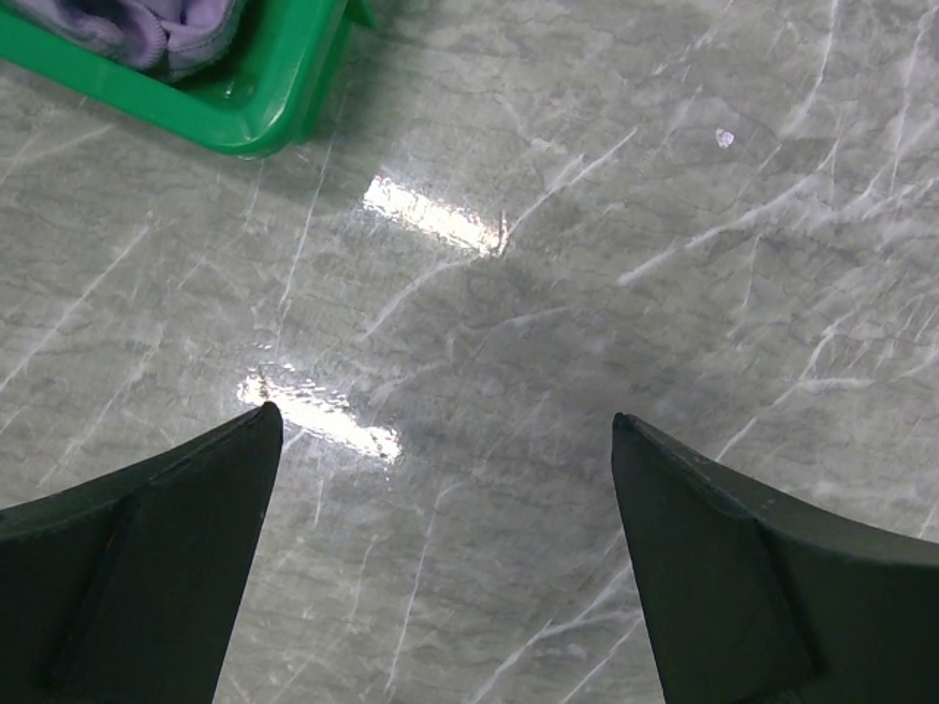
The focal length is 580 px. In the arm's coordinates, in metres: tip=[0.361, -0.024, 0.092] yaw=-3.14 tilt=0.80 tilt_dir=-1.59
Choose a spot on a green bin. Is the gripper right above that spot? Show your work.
Green bin: pixel (253, 103)
Where the gripper would land: (449, 383)
Offset right in the picture ≈ -0.053 m
Offset up in the picture ≈ 0.085 m
Picture right, in the arm's axes = (cos(yaw), sin(yaw)) = (cos(-3.14), sin(-3.14)) = (-1.000, -0.002)
Picture up, in the arm's axes = (-sin(yaw), cos(yaw)) = (0.002, -1.000)
Move = offset right × picture right + offset up × picture up = -0.053 × (-1.000, -0.002) + 0.085 × (0.002, -1.000) = (0.053, -0.085) m
Goal = tip + move = (0.361, -0.024) + (0.053, -0.085) = (0.414, -0.109) m
Distance to move = √(0.053² + (-0.085)²) = 0.100 m
Lined up (within 0.02 m)? 0.100 ≥ 0.02, so no
